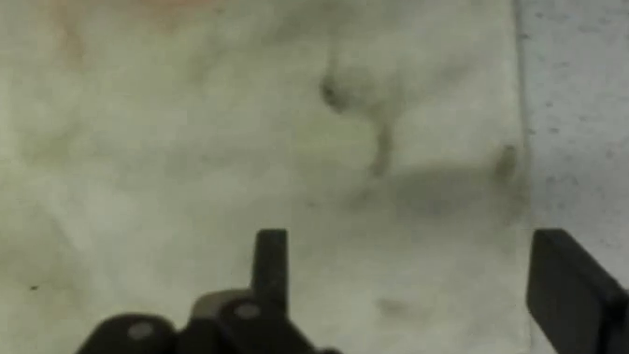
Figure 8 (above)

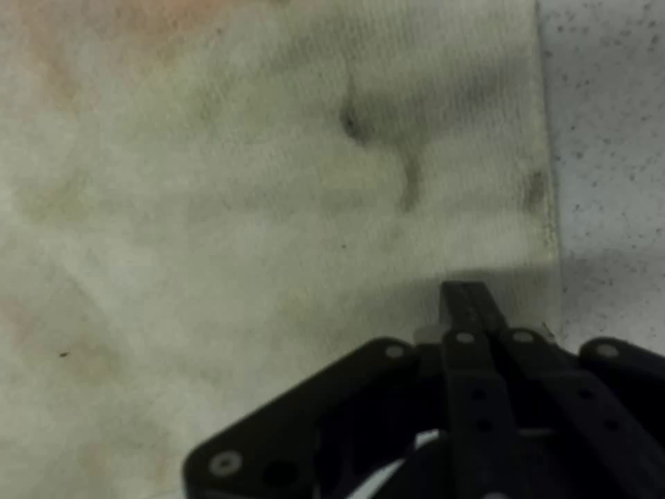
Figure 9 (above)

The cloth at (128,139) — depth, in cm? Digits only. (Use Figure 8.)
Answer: 22.5
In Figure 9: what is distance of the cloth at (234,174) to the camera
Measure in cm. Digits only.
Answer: 16.1
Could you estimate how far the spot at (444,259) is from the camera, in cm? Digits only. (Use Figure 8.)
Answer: 25.7
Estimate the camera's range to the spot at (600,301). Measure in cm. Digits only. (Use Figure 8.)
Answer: 13.4
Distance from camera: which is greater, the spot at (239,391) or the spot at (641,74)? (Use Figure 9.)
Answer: spot at (239,391)
